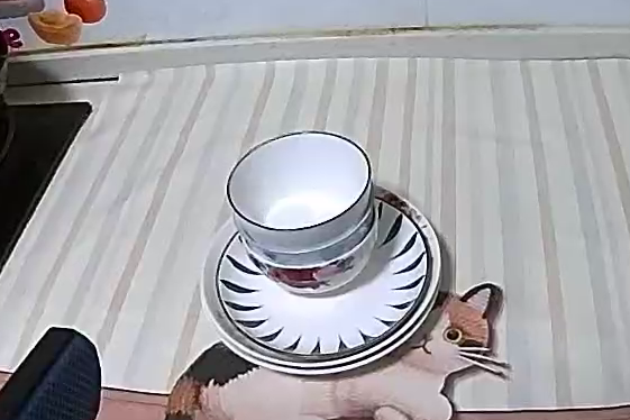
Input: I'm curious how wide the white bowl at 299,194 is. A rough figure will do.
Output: approximately 0.11 m
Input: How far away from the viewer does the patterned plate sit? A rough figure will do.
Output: approximately 0.54 m
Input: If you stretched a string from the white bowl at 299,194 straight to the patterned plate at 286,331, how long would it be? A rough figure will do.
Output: approximately 0.12 m
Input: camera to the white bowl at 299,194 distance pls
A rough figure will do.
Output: approximately 0.58 m
